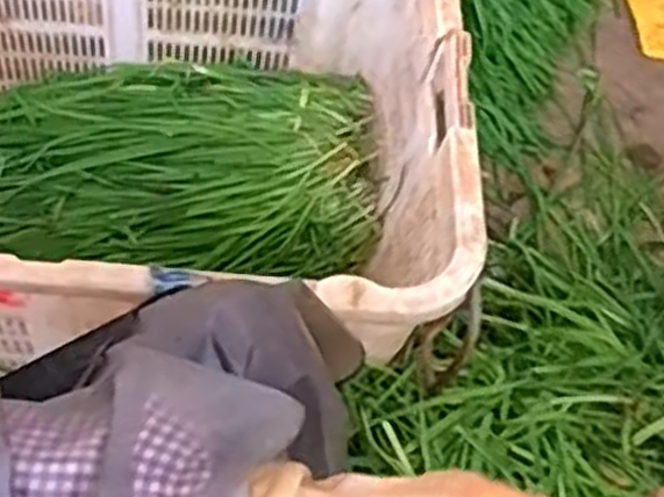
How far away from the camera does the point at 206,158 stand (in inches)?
40.92

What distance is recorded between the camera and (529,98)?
123.1 centimetres

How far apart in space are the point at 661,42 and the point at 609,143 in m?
0.201

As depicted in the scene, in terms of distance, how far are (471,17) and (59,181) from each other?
1.725 ft

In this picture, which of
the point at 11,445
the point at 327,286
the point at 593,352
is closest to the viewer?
the point at 11,445

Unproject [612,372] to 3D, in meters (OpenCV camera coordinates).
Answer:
(0.270, 0.121, 0.962)

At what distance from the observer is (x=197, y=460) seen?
35.1 cm

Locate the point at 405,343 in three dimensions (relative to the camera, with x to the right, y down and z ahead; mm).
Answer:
(60, 82, 819)

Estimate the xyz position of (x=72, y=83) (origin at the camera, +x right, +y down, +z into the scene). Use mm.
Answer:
(-322, -206, 1086)

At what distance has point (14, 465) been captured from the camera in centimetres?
34.7

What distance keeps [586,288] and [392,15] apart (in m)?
0.391

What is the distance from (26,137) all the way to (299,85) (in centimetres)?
34.0

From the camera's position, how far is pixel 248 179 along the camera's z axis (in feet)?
3.409

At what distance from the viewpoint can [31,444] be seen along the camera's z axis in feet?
1.173

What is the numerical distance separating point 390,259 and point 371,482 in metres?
0.595

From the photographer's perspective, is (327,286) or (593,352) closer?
(327,286)

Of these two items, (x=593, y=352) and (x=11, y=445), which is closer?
(x=11, y=445)

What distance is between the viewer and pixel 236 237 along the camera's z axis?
1.021 meters

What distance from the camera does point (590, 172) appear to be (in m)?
1.261

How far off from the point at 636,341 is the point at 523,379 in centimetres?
26.5

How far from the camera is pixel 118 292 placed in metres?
0.662

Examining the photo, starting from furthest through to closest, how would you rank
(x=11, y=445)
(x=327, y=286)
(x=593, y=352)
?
(x=593, y=352) > (x=327, y=286) > (x=11, y=445)
